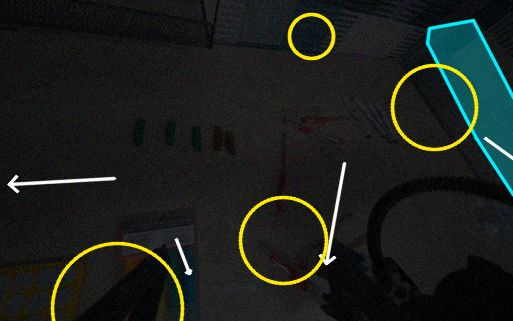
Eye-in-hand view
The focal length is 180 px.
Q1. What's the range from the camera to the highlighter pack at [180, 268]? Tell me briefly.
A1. It's roughly 23.8 centimetres from the lens.

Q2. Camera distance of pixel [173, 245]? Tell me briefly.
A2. Around 23.7 centimetres.

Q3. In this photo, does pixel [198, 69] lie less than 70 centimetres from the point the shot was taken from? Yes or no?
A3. Yes.

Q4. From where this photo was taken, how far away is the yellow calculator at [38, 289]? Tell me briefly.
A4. It's about 18.8 centimetres away.

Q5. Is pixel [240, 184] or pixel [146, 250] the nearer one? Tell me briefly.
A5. I'd say pixel [146, 250].

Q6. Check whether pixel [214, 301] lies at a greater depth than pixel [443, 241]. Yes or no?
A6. No.

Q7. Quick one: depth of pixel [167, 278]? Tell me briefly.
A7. The depth is 22.9 centimetres.

